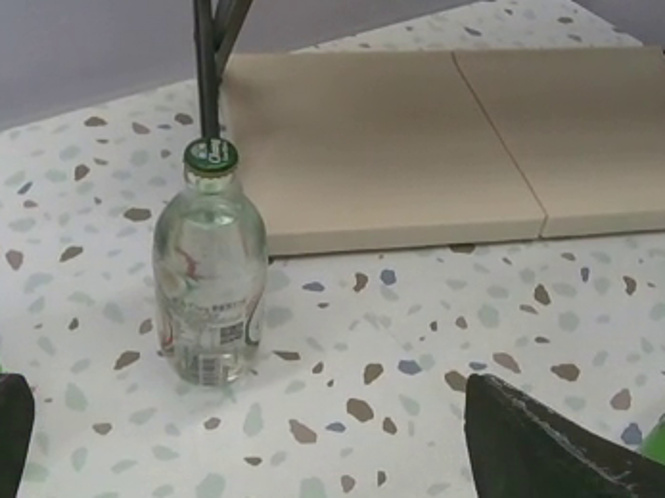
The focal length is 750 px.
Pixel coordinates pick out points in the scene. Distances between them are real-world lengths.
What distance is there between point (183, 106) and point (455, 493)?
42.0 cm

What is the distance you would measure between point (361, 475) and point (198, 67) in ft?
1.00

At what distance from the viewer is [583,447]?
103 mm

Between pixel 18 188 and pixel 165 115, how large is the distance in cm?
15.0

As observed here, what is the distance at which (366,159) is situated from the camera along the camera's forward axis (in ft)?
2.01

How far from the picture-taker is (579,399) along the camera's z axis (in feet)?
1.64

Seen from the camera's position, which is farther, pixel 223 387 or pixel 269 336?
pixel 269 336

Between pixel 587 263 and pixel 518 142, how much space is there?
0.409 feet

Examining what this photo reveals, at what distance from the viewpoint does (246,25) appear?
759 mm

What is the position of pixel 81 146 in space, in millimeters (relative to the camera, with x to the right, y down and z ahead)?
(-213, -87, 624)

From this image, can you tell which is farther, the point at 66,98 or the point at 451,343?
the point at 66,98

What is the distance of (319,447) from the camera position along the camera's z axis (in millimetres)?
450

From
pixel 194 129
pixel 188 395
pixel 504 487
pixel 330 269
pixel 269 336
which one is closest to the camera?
pixel 504 487

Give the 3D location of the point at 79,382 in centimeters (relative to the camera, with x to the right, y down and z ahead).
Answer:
(-16.0, 8.4, 46.0)

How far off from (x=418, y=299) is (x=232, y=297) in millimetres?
181

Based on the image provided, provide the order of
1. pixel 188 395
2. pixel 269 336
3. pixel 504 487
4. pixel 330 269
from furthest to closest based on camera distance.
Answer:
pixel 330 269 → pixel 269 336 → pixel 188 395 → pixel 504 487

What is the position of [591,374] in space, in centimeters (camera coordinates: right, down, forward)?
(17.5, 8.5, 51.5)

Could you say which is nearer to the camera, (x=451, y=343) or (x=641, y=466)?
(x=641, y=466)

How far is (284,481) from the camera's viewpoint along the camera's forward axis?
1.412 ft

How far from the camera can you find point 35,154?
60.9 centimetres

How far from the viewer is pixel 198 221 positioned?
0.38 meters

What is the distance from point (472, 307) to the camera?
0.55 m

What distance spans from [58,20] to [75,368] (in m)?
0.33
